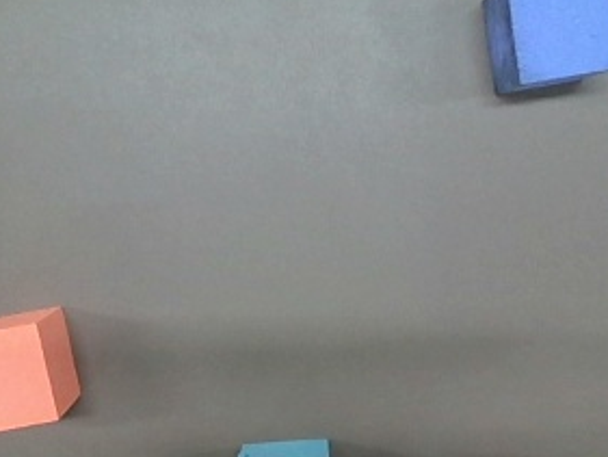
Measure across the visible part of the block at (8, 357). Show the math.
Physical size ≈ 6.8 cm
Endpoints: (0, 317), (23, 425)
Size in pixels = √((23 − 0)² + (425 − 317)²) = 110 px
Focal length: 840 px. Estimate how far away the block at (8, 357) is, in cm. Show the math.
Distance = focal length × physical size / size in pixels = 840 × 6.8 / 110 = 51.9 cm
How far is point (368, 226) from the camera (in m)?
0.55
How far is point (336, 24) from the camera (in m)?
0.53
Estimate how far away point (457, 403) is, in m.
0.57
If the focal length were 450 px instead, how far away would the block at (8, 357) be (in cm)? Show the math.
Distance = focal length × physical size / size in pixels = 450 × 6.8 / 110 = 27.8 cm
